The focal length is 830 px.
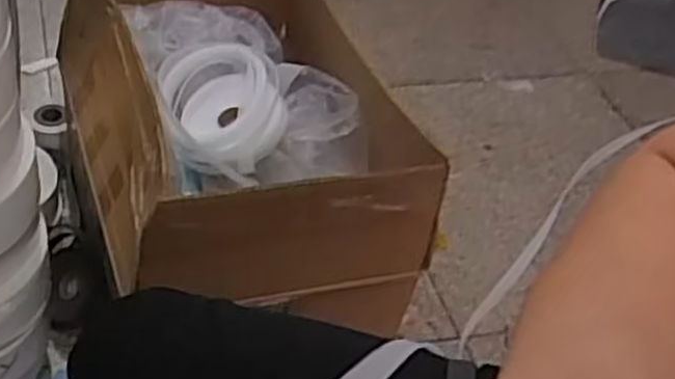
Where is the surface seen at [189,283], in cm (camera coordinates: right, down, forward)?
(-15.7, 10.0, 86.3)

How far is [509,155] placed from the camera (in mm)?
1562

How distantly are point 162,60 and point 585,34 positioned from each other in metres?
1.139

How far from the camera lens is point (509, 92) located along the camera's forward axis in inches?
67.02

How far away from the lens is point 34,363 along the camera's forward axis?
39.65 inches

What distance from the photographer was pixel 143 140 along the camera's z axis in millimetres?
883

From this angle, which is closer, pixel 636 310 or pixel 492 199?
pixel 636 310

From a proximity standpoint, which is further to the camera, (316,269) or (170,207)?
(316,269)

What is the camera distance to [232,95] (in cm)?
103.8

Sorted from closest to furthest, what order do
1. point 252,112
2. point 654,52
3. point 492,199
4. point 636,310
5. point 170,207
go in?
point 636,310 < point 170,207 < point 252,112 < point 492,199 < point 654,52

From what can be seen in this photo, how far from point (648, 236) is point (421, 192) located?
55.2 cm

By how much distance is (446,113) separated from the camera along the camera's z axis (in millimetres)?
1610

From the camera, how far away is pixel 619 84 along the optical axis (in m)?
1.756

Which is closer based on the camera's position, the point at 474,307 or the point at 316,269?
the point at 316,269

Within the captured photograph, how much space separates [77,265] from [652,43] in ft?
4.443

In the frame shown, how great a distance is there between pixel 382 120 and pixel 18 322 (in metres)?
0.490

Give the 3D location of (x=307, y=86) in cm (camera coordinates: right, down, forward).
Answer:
(-4.1, -13.5, 108.8)

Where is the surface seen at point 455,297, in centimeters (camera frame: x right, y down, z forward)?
(17.4, 16.4, 129.3)

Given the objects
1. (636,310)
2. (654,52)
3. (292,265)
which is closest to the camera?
(636,310)

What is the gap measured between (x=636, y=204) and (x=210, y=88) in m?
0.731

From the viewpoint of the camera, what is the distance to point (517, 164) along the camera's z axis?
1.559 m

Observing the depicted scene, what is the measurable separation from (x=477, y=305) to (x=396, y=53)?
608 mm

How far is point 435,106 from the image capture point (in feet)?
5.307
